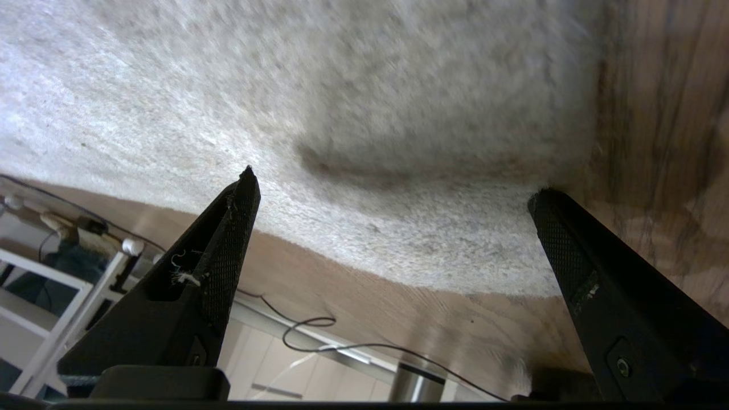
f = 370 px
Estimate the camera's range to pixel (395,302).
roughly 0.407 meters

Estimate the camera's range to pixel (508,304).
roughly 0.282 meters

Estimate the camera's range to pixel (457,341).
roughly 0.466 meters

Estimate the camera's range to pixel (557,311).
roughly 0.258 meters

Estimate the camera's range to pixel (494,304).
roughly 0.295 meters

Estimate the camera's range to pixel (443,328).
roughly 0.442 meters

